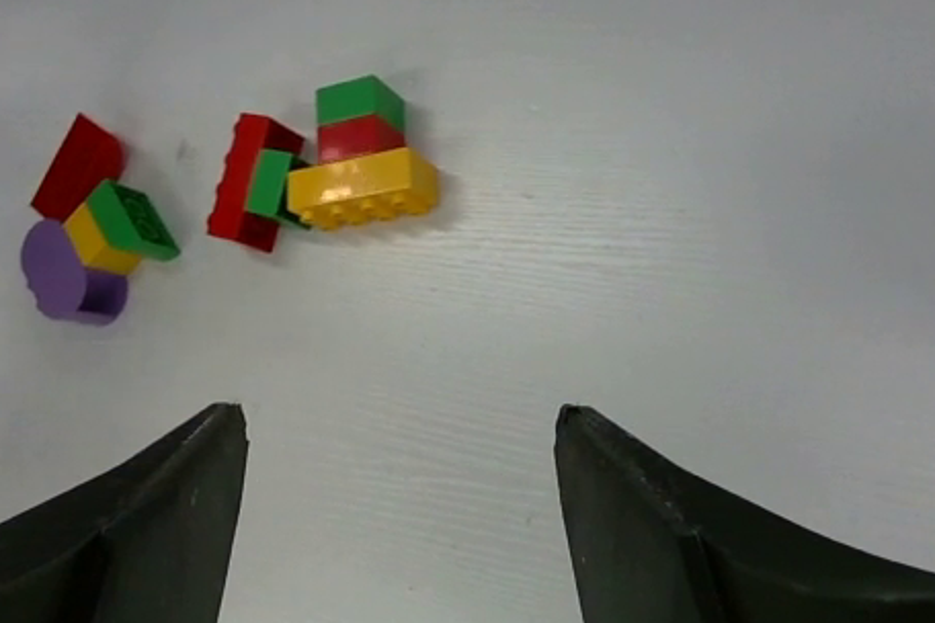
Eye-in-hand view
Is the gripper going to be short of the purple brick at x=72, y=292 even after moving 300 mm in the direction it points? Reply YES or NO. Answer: NO
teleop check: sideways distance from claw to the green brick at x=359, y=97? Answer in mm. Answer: left 19 mm
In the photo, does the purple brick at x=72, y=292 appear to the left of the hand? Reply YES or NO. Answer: YES
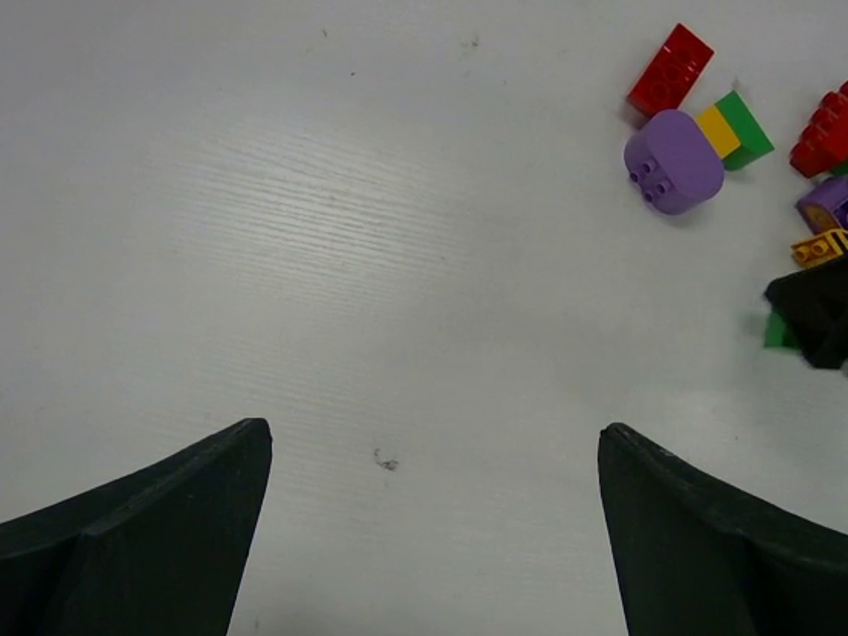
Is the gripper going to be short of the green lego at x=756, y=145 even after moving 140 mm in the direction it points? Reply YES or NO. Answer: YES
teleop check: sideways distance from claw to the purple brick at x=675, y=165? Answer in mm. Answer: right 143 mm
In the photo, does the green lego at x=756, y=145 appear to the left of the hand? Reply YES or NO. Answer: NO
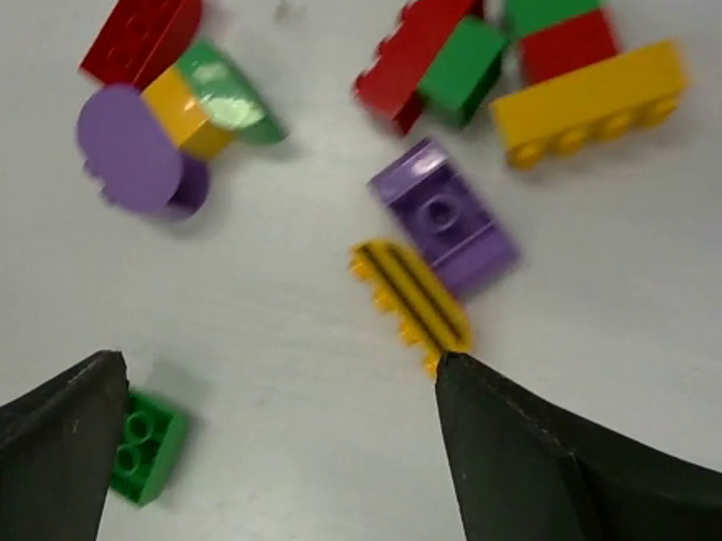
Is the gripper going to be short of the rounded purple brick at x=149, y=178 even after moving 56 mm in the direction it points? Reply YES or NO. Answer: YES
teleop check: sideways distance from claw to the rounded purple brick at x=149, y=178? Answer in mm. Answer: left 56 mm
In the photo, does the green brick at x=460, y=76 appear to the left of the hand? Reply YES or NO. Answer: NO
